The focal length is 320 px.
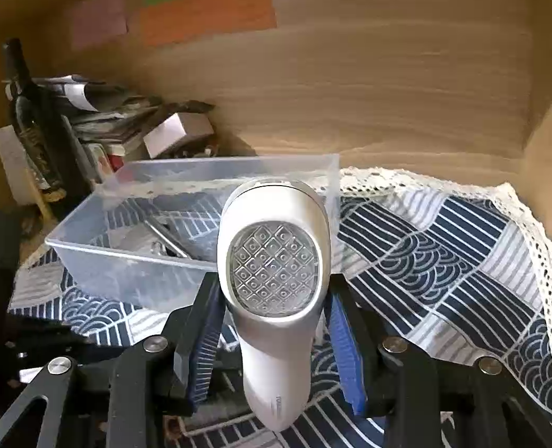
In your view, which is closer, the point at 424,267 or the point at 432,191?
the point at 424,267

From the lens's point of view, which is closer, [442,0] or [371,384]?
[371,384]

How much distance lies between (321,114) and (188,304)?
0.929 feet

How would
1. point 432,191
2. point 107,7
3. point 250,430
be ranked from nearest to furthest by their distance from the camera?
1. point 250,430
2. point 432,191
3. point 107,7

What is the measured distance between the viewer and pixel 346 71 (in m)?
0.351

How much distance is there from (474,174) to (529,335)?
0.782 ft

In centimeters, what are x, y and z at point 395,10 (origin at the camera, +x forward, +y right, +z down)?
(28.4, 13.4, -23.4)

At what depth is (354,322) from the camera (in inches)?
3.54

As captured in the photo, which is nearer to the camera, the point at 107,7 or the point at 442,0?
the point at 442,0

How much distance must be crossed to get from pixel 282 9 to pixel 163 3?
6.90 inches

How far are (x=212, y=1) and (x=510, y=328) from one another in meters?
0.477

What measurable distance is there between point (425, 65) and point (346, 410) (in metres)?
0.350

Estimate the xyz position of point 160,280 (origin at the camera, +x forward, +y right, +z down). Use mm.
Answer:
(234, -87, 44)

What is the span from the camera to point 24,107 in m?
0.317

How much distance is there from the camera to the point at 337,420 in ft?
0.586

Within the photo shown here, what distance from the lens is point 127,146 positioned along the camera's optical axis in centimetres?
40.2

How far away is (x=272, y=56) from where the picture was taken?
0.367 metres

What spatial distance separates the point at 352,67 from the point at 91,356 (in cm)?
38.6

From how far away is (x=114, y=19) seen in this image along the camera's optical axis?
387mm

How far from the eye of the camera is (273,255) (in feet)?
0.350

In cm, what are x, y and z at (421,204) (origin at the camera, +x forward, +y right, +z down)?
(32.6, 15.7, -1.9)

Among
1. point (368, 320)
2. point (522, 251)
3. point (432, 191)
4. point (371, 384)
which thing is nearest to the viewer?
point (371, 384)

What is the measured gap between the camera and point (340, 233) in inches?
12.82
